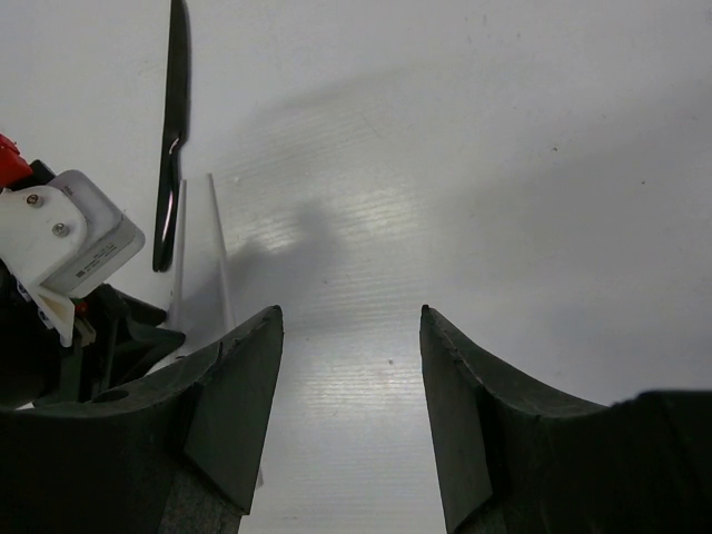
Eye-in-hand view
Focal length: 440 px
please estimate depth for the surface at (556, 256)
0.248 meters

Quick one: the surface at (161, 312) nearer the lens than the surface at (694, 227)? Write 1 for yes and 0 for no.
0

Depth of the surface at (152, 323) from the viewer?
0.314 meters

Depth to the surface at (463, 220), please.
0.265 meters

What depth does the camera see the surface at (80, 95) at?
0.362 meters

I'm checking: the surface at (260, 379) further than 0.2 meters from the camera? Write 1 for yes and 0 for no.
0

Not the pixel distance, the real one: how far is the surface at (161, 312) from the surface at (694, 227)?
0.345 meters

